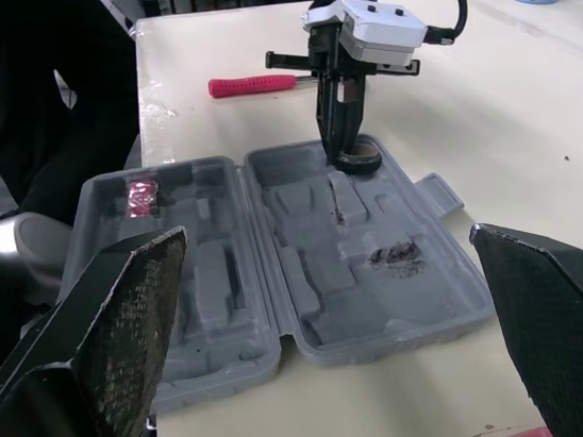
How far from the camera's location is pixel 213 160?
35.2 cm

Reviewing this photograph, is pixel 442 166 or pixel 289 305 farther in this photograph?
pixel 442 166

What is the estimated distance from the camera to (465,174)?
0.36m

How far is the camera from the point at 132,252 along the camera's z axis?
0.240 ft

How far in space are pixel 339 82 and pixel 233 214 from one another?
128mm

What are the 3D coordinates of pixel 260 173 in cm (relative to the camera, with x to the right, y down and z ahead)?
(-2.7, -3.8, 35.5)

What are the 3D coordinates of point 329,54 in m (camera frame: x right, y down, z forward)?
(0.028, -0.121, 0.305)

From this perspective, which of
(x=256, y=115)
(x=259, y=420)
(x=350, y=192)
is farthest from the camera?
(x=256, y=115)

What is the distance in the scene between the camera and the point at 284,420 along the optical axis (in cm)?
21.5

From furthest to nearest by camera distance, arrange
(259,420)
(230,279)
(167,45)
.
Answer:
(167,45) → (230,279) → (259,420)

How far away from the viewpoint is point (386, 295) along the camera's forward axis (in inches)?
10.37

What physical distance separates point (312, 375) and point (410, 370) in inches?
2.15

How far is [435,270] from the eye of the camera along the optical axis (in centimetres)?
27.6

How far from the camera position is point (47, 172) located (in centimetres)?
83.6

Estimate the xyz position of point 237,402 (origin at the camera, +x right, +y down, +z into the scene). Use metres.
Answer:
(-0.029, 0.098, 0.222)

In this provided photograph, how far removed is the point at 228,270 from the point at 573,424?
0.23 metres

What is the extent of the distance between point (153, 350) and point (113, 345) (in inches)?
0.61

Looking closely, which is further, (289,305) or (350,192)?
(350,192)

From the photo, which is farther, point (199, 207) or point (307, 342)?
point (199, 207)

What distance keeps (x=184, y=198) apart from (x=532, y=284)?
0.30m

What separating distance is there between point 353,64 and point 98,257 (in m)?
0.27

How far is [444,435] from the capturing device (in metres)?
0.21

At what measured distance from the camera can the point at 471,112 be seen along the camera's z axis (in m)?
0.44
